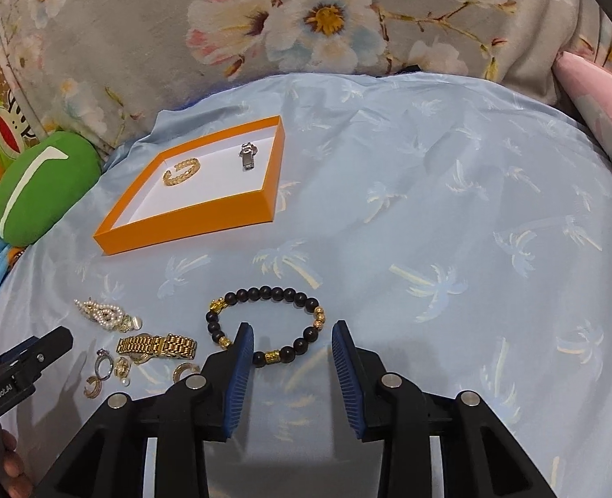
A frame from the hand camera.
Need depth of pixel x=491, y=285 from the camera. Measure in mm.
approx. 138mm
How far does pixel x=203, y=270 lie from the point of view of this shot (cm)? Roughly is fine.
approx. 20cm
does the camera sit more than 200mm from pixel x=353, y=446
no
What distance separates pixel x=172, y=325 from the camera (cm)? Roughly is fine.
approx. 16cm
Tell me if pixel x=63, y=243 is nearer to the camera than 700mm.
yes
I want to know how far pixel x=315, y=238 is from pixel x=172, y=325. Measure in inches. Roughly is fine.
approx. 5in
